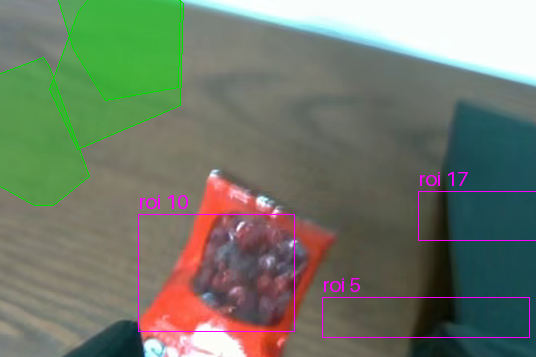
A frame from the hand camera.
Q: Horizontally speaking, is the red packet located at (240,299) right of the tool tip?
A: no
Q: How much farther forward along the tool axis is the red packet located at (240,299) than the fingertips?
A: 17 cm
